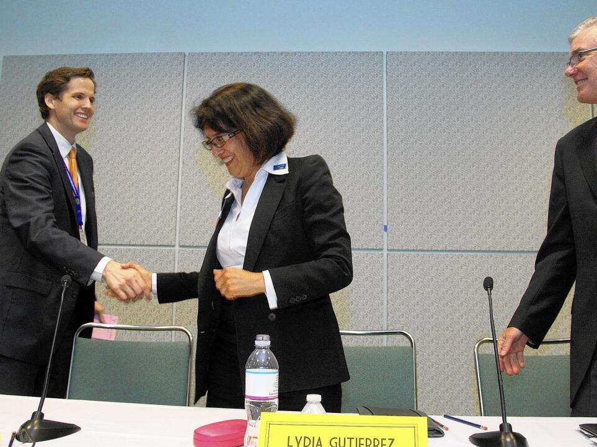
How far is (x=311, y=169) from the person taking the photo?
6.12ft

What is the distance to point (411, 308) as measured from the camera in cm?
320

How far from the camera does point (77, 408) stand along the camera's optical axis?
59.9 inches

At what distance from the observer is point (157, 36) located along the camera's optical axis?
11.7 ft

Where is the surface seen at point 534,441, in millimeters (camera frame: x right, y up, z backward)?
(492, -455, -1209)

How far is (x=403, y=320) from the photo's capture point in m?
3.19

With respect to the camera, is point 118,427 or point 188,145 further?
point 188,145

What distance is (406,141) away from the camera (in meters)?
3.28

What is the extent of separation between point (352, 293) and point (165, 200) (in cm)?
119

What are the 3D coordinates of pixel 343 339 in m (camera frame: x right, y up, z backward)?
(0.24, -0.61, -3.07)

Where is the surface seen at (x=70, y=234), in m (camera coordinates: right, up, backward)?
(-0.90, -0.04, -2.35)

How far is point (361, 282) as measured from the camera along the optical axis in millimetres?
3236

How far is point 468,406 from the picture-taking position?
123 inches

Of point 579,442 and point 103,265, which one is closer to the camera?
point 579,442

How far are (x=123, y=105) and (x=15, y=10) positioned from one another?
0.99 m

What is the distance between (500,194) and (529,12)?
1.13m

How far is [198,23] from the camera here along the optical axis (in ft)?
11.7

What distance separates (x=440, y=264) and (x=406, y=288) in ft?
0.76

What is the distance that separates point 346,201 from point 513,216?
3.03 ft

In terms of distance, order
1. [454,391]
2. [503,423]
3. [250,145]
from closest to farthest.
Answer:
[503,423] < [250,145] < [454,391]

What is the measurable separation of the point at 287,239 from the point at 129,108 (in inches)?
78.9

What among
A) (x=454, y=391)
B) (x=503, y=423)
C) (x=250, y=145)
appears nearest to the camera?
(x=503, y=423)

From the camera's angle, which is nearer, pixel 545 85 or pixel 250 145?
pixel 250 145
